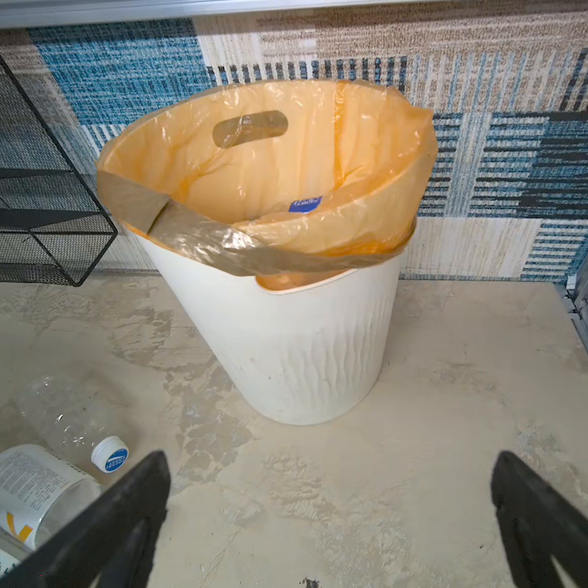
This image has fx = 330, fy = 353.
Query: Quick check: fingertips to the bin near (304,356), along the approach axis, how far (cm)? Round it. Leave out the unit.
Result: 18
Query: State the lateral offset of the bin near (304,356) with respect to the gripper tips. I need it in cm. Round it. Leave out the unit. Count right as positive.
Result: -3
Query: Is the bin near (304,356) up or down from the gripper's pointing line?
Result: down
